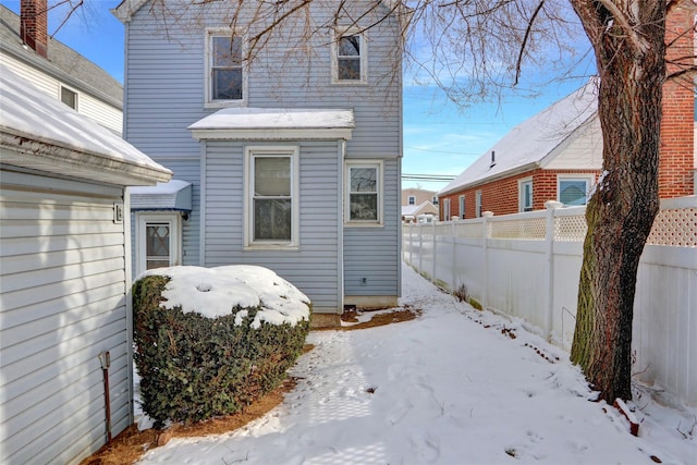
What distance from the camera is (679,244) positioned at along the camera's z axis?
3.35 metres

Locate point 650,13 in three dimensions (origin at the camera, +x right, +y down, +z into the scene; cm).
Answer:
(264, -191, 349)

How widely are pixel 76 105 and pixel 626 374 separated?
640 inches

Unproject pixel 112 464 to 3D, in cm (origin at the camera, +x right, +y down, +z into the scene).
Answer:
(-181, 178, 306)

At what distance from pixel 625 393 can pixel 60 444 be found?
4.58 m

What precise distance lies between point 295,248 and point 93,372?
4177 millimetres

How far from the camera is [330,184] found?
725cm

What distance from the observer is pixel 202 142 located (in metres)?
7.21

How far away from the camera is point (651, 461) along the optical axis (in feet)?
9.02

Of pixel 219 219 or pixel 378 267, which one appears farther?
pixel 378 267

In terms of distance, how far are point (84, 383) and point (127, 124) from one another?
7374 mm

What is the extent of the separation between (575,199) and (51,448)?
1349 centimetres

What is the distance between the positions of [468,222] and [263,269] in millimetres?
5339

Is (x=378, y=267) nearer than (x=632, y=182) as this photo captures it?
No

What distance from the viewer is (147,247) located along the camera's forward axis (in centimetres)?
872

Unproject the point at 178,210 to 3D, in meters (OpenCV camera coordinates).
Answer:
(-3.55, -0.45, 8.32)

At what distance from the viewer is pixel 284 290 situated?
4852mm

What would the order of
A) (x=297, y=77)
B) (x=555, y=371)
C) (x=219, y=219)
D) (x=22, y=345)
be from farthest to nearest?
(x=297, y=77) → (x=219, y=219) → (x=555, y=371) → (x=22, y=345)

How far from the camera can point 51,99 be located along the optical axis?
11.3ft

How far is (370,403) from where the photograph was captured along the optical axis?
12.7 ft

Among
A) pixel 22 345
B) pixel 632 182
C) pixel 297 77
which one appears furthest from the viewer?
pixel 297 77

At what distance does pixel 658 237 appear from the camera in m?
3.61
